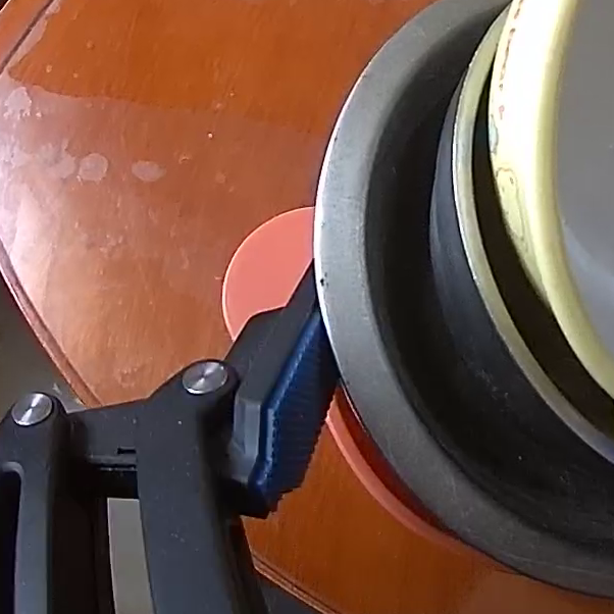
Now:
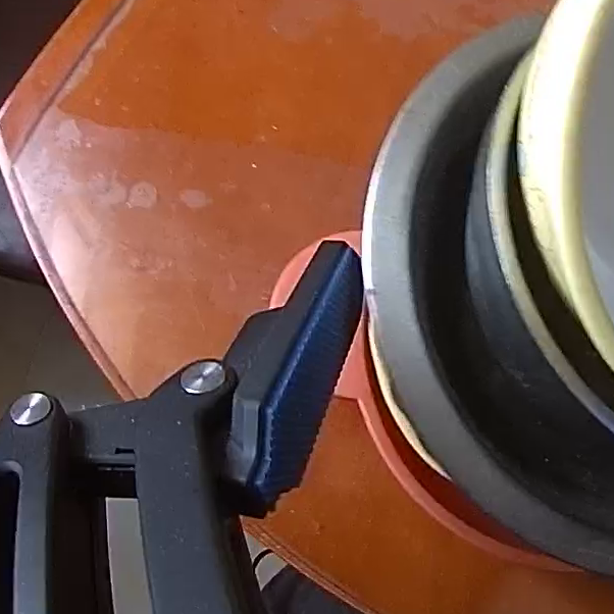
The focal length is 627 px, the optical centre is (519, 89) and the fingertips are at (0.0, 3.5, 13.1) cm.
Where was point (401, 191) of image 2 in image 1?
[358, 164]
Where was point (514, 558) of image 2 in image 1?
[484, 564]
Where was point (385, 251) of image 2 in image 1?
[339, 233]
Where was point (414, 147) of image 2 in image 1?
[373, 116]
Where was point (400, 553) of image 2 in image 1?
[364, 555]
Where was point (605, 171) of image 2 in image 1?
[581, 150]
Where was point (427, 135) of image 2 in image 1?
[388, 103]
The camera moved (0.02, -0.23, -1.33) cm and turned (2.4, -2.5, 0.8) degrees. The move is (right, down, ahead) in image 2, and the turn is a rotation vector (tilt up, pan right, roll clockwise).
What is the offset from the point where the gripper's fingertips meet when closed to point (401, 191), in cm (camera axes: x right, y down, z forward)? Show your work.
In image 1: (358, 164)
Lens distortion: small
Corrected for the turn = (358, 164) rotated by (-2.4, 2.5, -0.8) degrees = (387, 192)
Parallax in x = 387 - 401 = -14 px
Pixels from centre = 387 - 519 = -132 px
Depth = (focal length · move right - pixels from centre · move ahead) / parallax = (627 · 0.02 - (-132) · (-1.33)) / (-14) = (12.54 - 175.56) / (-14) = -163.02 / (-14) = 11.6 cm
Right of the camera = (x - centre x) · depth / focal length = (401 - 519) · 11.6 / 627 = -2.2 cm
Down from the camera = (y - centre y) · depth / focal length = (191 - 89) · 11.6 / 627 = 1.9 cm
Offset = (right, down, depth) - fingertips = (-2.2, 1.9, 11.6) - (0.0, 3.5, 13.1) = (-2.2, -1.6, -1.5) cm
Between the fingers? no
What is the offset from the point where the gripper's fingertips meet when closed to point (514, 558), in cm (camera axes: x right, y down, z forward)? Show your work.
In image 1: (484, 564)
Lens distortion: noticeable, but triangulation still works here
Corrected for the turn = (484, 564) rotated by (-2.4, 2.5, -0.8) degrees = (518, 606)
Parallax in y = 606 - 558 = 48 px
Pixels from centre = 606 - 89 = 517 px
Depth = (focal length · move down - pixels from centre · move ahead) / parallax = (627 · (-0.23) - 517 · (-1.33)) / 48 = (-144.21 - (-687.61)) / 48 = 543.4 / 48 = 11.3 cm
Right of the camera ≈ -0.1 cm
Down from the camera ≈ 10.6 cm
Offset = (right, down, depth) - fingertips = (-0.1, 10.6, 11.3) - (0.0, 3.5, 13.1) = (-0.1, 7.1, -1.8) cm
Between the fingers? no
